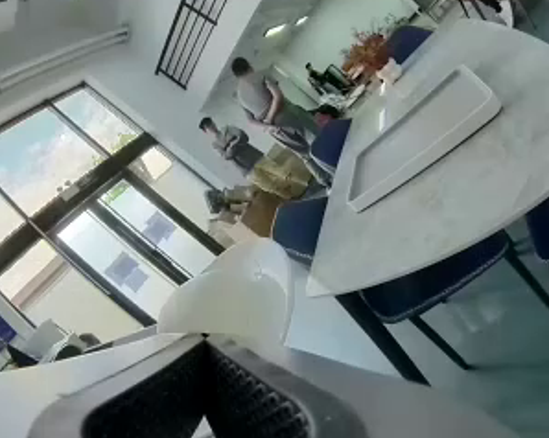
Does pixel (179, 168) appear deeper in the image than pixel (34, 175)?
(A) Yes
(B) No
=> A
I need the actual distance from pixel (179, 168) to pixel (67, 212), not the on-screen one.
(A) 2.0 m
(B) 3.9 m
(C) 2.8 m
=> A
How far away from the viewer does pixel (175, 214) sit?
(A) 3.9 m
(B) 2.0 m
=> A
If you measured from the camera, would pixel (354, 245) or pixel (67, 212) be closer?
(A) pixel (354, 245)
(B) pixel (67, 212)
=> A
